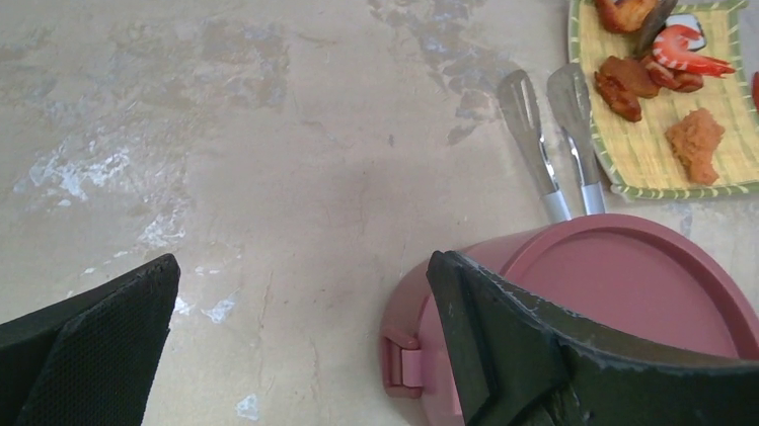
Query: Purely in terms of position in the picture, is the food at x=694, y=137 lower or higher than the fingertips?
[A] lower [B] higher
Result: [B]
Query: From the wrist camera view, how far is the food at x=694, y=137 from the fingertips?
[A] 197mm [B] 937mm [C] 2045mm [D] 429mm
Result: [D]
